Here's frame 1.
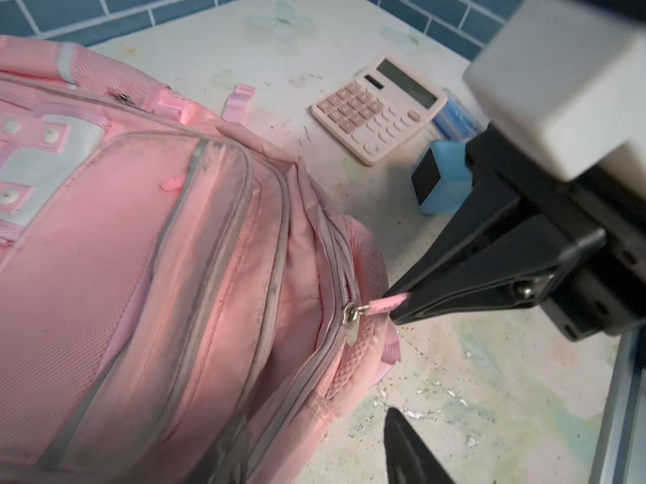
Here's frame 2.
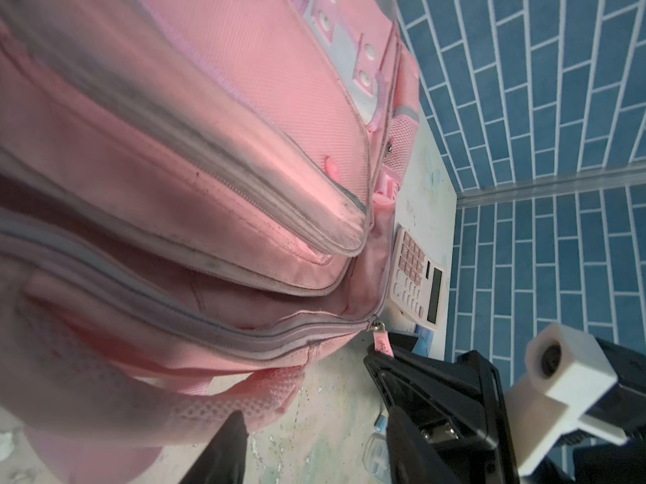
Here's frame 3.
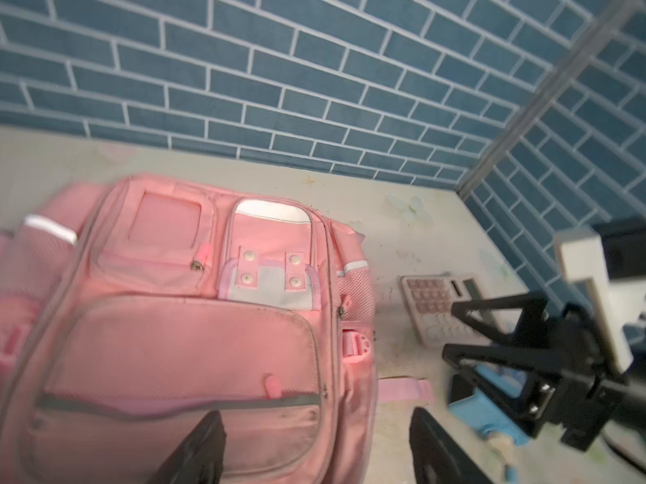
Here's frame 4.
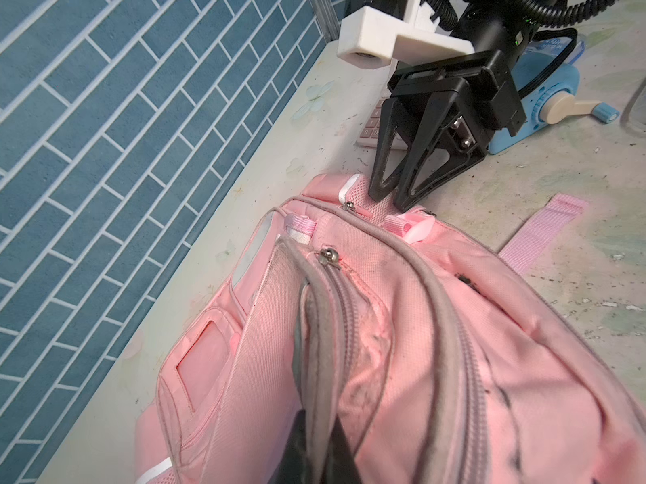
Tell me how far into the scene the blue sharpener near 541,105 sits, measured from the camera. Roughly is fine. 11in
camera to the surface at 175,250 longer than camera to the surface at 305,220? yes
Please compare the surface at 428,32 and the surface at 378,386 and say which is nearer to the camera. the surface at 378,386
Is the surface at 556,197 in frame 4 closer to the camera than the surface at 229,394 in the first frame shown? no
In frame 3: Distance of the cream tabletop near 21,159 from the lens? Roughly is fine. 15in
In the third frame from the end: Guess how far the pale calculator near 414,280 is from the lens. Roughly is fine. 18in
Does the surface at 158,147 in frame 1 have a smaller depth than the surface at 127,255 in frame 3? yes
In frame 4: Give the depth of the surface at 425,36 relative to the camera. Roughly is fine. 8in
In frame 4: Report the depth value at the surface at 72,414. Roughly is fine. 18in
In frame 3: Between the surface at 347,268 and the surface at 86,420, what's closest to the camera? the surface at 86,420
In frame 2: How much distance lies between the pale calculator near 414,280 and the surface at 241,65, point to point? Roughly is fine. 15in
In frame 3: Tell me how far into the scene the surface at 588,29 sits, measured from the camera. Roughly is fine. 23in
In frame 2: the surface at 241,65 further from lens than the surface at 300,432 no
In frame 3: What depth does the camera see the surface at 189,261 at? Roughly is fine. 12in
